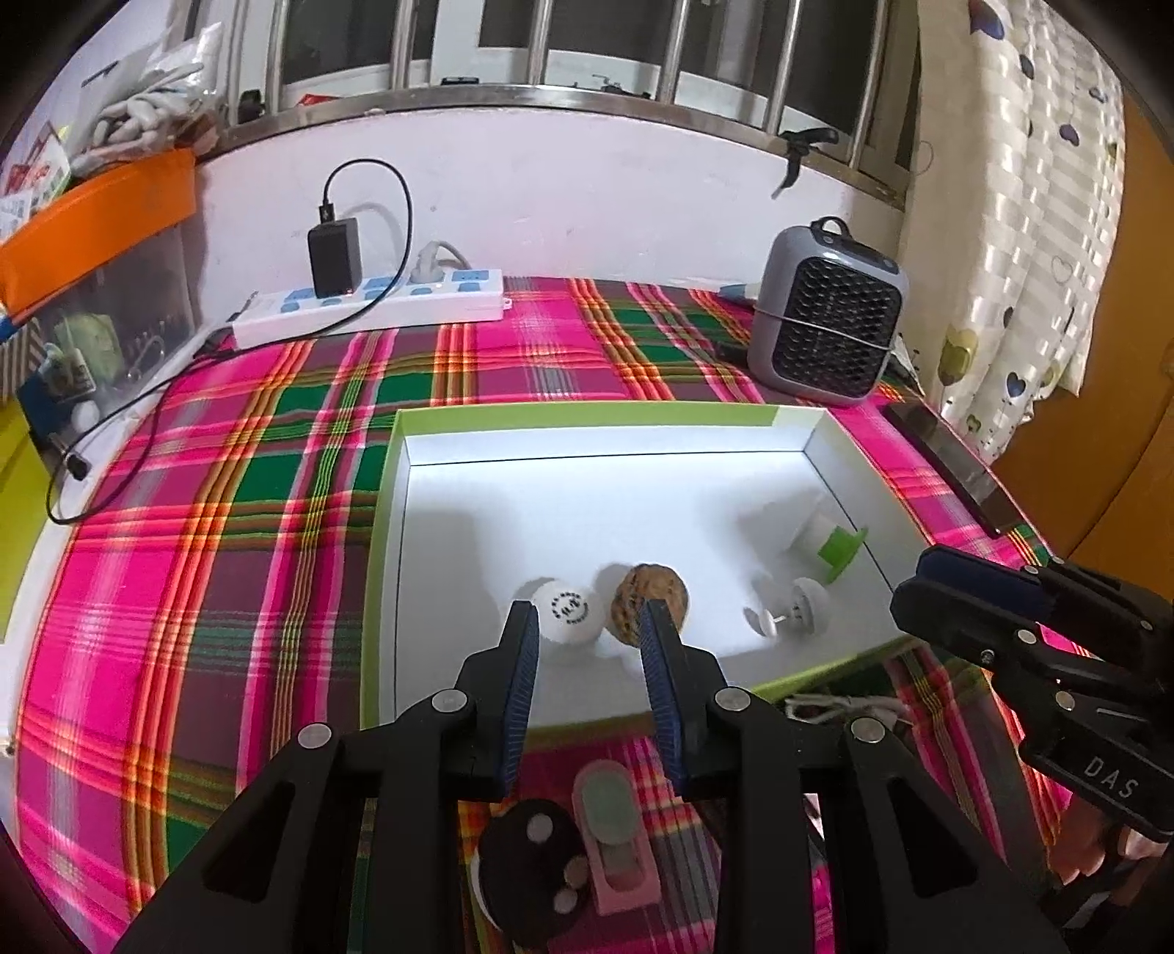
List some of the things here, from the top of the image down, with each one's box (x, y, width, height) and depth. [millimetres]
black power adapter: [307, 202, 55, 97], 288 mm
gray portable fan heater: [747, 216, 161, 189], 264 mm
white power strip: [230, 268, 281, 81], 329 mm
white shallow box: [362, 401, 565, 327], 201 mm
white plastic knob: [759, 578, 72, 60], 158 mm
white ball: [531, 580, 74, 66], 149 mm

